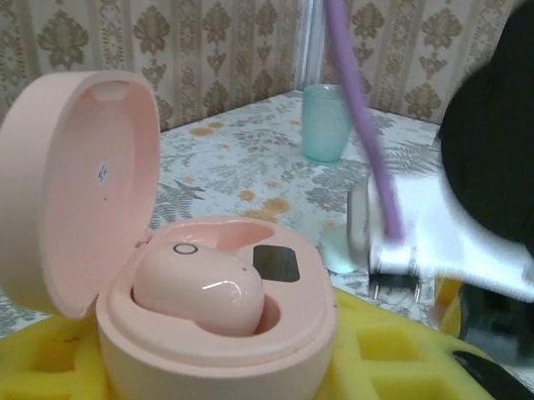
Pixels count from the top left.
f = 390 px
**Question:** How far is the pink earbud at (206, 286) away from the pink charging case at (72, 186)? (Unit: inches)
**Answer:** 1.2 inches

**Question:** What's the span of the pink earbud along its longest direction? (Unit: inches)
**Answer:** 0.8 inches

